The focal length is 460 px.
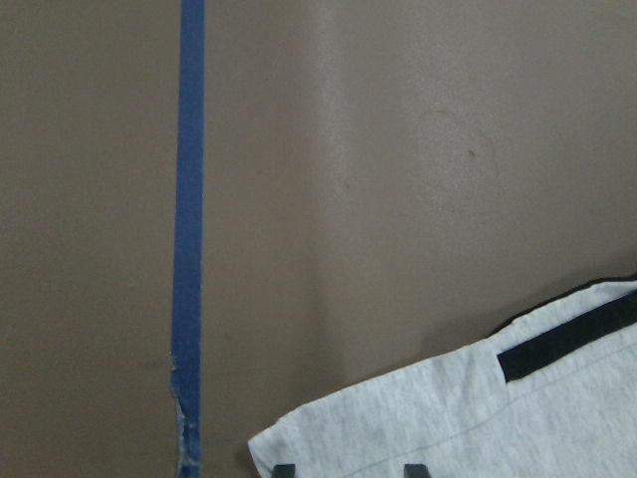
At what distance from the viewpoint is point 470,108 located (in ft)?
0.70

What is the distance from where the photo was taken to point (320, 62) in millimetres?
205

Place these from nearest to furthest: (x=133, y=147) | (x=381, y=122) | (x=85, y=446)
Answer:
(x=85, y=446) < (x=133, y=147) < (x=381, y=122)

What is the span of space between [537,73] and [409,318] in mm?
140

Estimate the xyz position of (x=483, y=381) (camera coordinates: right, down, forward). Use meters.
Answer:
(0.061, 0.052, 0.173)

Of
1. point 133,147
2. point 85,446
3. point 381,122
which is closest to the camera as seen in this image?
point 85,446

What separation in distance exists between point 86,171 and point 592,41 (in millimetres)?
251

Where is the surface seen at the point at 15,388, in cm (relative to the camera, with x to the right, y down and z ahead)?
(-10.1, 4.9, 15.3)

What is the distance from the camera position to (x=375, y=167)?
0.646 feet

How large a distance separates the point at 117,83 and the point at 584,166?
21.0 centimetres

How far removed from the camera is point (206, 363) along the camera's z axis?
16.5 centimetres

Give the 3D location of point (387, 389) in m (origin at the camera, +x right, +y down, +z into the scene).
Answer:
(0.025, 0.054, 0.169)

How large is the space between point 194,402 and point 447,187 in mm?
133

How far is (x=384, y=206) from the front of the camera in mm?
193

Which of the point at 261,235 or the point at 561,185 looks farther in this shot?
the point at 561,185

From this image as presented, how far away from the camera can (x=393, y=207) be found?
0.636ft

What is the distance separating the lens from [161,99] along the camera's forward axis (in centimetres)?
18.6

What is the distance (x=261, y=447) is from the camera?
6.17 inches

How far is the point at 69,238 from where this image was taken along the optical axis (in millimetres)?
167

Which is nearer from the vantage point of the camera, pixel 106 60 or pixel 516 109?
pixel 106 60

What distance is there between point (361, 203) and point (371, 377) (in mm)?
69
